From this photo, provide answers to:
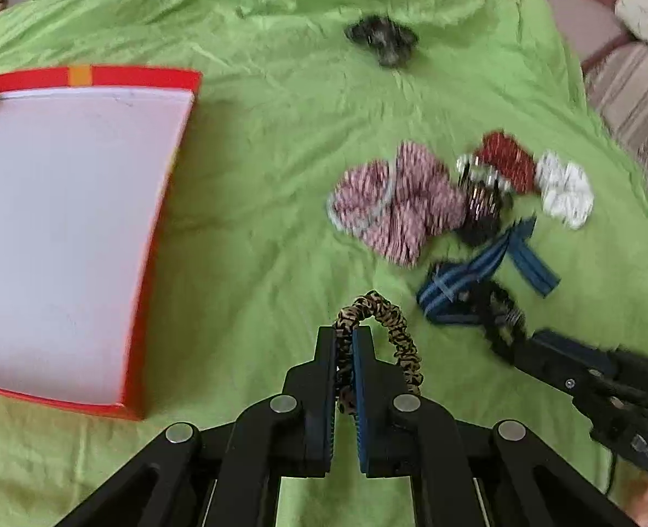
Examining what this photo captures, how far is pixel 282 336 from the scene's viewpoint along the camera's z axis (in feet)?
0.543

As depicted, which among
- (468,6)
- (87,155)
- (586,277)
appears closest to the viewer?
(87,155)

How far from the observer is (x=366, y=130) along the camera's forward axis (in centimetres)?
28.6

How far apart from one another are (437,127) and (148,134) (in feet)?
0.928

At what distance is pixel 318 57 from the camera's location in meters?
0.356

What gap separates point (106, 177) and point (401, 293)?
0.673ft

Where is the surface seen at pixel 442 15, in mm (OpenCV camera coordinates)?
(194, -417, 430)

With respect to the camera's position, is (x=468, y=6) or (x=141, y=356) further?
(x=468, y=6)

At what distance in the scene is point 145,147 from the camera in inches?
8.19

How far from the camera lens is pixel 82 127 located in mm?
200

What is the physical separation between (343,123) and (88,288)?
24.1 cm

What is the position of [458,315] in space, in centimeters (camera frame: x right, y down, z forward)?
(8.3, 3.3, 19.5)

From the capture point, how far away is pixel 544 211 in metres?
0.299

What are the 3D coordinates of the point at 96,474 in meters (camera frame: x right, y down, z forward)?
(-0.099, 0.091, 0.099)

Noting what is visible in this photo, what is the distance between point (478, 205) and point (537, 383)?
0.133 meters

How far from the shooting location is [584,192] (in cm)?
29.2

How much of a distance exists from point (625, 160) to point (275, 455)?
771mm

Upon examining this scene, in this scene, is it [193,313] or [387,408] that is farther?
[193,313]

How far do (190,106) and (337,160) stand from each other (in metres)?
0.122

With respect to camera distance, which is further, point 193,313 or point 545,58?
point 545,58

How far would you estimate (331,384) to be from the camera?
8.7cm

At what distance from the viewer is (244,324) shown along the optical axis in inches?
6.47

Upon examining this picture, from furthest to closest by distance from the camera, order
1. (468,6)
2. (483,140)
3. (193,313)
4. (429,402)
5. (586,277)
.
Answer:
1. (468,6)
2. (483,140)
3. (586,277)
4. (193,313)
5. (429,402)
